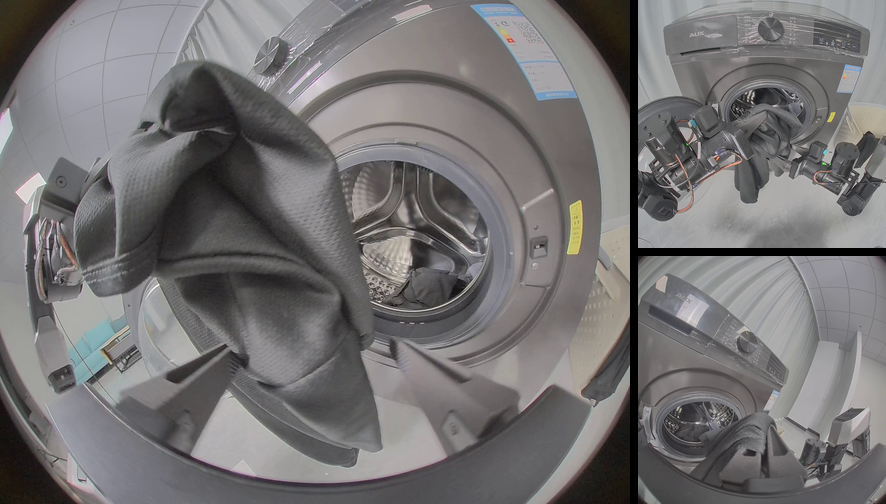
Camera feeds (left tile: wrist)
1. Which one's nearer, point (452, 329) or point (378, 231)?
Point (452, 329).
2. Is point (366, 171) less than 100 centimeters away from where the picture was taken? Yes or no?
Yes.
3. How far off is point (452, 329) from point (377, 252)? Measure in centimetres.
38.3 centimeters.
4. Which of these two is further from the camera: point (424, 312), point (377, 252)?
Point (377, 252).
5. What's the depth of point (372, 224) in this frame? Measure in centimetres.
51.3 centimeters.
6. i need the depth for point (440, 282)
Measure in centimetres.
31.2 centimeters.
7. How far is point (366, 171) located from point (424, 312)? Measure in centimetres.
38.5 centimeters.
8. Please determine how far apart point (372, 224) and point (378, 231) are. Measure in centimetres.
2.9 centimeters.
